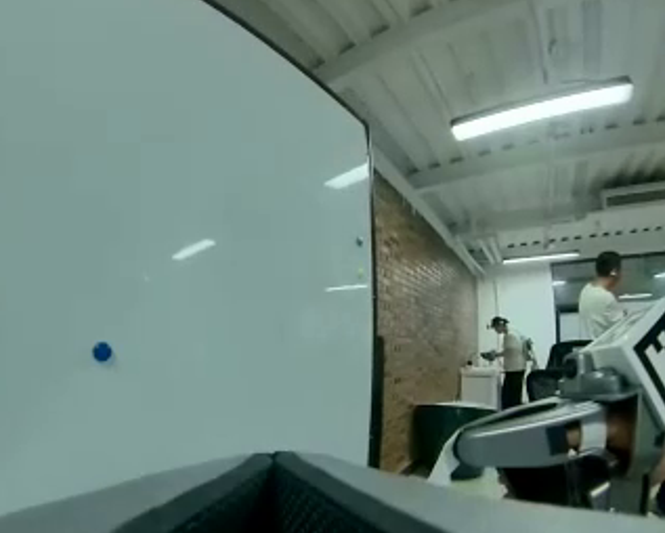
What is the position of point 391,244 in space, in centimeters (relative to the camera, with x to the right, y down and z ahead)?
(46.4, -17.6, 253.8)

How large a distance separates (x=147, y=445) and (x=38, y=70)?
16.66 inches

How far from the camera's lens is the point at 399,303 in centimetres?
253.7

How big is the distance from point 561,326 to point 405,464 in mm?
3749

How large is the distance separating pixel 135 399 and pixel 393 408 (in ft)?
7.299

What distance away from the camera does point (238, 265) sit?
409 mm

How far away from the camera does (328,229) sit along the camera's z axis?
1.950ft

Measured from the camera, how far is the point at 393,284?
2455mm

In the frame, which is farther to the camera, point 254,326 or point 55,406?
point 254,326

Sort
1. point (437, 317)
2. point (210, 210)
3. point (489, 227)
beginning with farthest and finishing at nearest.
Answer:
point (489, 227), point (437, 317), point (210, 210)

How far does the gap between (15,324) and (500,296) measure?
5.522 m

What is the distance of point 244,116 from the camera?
46.3 cm

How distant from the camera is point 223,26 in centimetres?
45.6

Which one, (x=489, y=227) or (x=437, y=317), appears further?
(x=489, y=227)

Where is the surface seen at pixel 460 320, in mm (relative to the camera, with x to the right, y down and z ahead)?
(1858, 736, 4479)

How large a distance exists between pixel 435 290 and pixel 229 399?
11.066ft

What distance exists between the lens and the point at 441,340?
11.510 ft

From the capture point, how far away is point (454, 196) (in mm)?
3957

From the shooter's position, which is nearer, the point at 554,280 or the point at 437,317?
the point at 437,317

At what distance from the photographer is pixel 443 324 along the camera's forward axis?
3668 millimetres

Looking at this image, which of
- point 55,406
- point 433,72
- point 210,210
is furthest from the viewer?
point 433,72

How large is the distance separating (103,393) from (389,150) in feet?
10.456

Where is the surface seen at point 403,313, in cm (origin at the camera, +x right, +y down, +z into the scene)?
(58.7, 37.7, 258.0)
